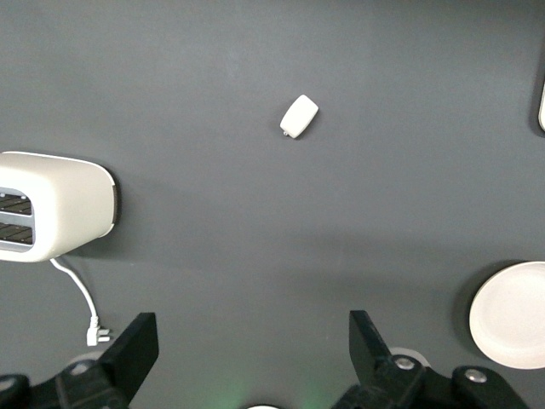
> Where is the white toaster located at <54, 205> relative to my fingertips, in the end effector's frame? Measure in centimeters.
Go 28.9 cm left, 4.1 cm up and 28.4 cm forward.
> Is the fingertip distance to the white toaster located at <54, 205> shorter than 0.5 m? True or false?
true
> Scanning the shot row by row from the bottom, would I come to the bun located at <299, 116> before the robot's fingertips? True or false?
False.
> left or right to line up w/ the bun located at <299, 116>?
Easy: right.
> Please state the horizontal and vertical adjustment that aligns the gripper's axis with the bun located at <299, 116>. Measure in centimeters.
To line the gripper up with the bun located at <299, 116> in its own frame, it should move 4.7 cm right and 17.2 cm up.
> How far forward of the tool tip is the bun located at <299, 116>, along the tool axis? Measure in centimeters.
Something like 35.9 cm.
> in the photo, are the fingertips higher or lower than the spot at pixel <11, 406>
The fingertips are higher in the photo.
